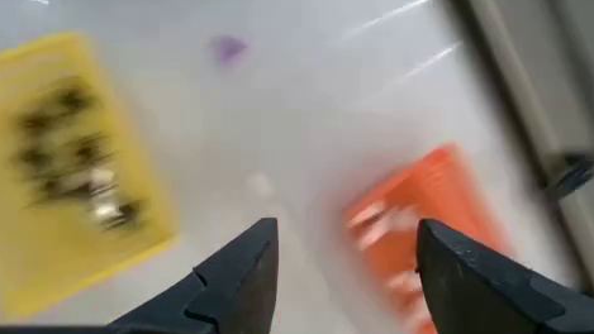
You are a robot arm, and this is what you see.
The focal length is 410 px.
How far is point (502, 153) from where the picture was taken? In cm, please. Around 41.5cm.
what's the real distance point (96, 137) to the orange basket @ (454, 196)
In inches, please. The distance is about 12.0in.
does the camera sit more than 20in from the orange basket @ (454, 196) no
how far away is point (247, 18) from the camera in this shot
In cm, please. It's about 34.9cm away.
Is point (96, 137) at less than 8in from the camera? no
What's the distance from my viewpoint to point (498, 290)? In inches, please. 2.7in from the camera.
